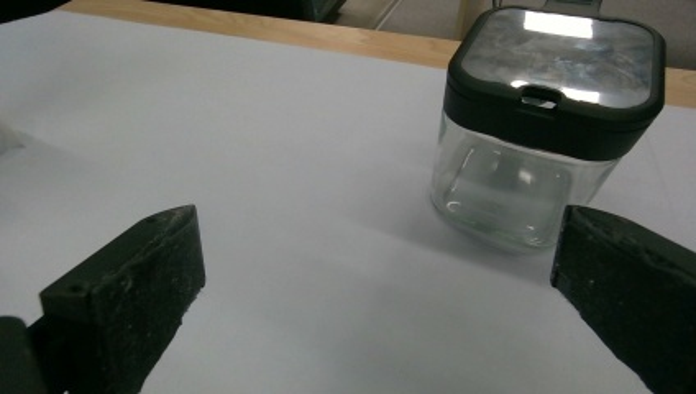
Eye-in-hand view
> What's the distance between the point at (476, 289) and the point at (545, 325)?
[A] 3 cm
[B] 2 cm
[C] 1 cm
A
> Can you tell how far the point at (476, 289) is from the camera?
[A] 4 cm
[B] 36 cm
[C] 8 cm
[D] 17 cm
D
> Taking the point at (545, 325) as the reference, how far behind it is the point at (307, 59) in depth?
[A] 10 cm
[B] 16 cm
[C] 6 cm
B
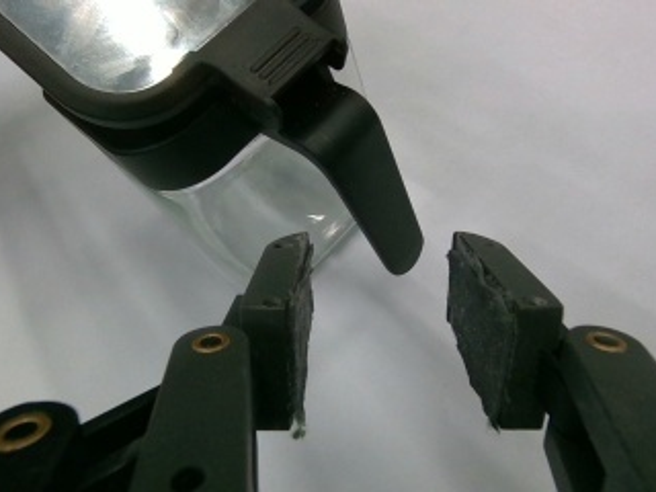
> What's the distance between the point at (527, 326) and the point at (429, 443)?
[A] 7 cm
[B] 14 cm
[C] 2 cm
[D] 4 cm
A
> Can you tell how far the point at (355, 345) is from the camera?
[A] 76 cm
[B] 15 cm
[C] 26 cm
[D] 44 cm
B
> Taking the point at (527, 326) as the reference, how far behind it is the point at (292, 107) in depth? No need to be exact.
3 cm
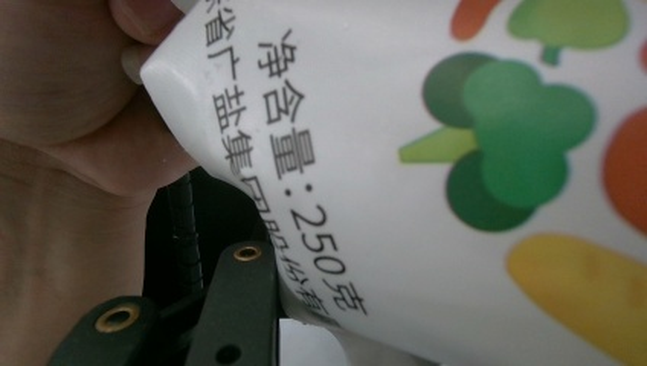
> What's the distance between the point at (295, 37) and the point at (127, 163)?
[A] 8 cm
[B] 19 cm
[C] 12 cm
A
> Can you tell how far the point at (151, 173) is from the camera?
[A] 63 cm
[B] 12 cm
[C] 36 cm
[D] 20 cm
B
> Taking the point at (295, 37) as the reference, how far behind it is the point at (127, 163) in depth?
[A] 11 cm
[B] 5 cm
B
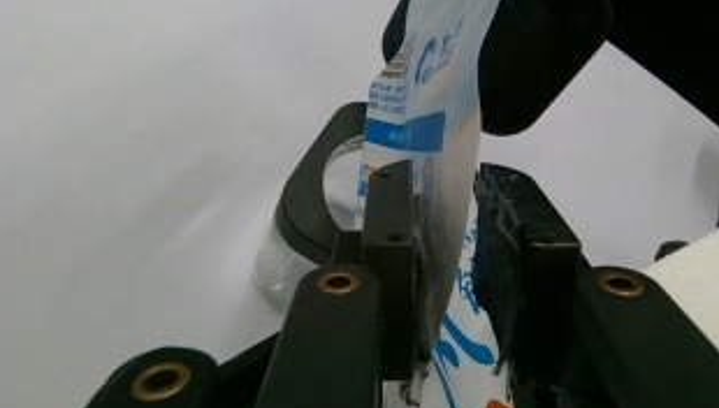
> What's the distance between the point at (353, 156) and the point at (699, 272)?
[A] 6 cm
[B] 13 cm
B
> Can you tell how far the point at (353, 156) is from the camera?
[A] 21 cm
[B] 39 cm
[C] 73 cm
A
